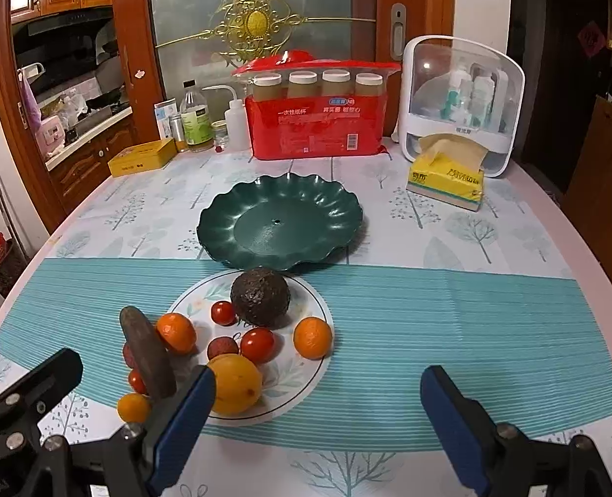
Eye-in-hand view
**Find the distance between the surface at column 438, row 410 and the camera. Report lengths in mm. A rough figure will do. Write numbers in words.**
eighty-nine millimetres

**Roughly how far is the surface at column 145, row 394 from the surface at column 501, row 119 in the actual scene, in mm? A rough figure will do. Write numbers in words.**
seven hundred forty-six millimetres

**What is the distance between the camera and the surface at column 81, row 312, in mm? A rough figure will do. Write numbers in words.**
three hundred thirty-seven millimetres

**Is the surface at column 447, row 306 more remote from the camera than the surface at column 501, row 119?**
nope

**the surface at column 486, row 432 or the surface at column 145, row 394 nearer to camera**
the surface at column 486, row 432

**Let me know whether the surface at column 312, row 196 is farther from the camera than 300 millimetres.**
yep

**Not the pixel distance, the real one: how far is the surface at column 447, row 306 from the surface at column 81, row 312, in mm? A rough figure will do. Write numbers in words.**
four hundred ninety-two millimetres

